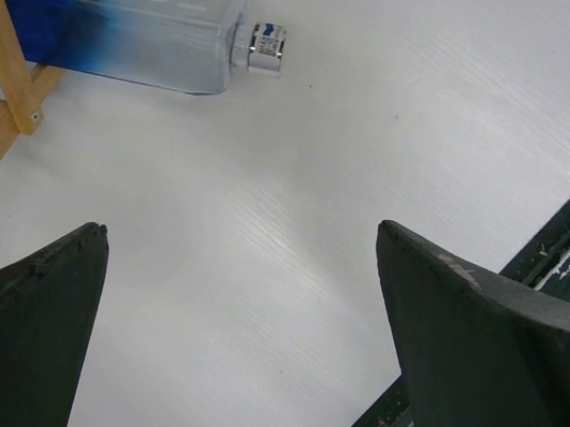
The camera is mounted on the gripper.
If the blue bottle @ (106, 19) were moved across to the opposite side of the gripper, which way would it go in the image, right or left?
right
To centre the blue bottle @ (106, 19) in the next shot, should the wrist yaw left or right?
left
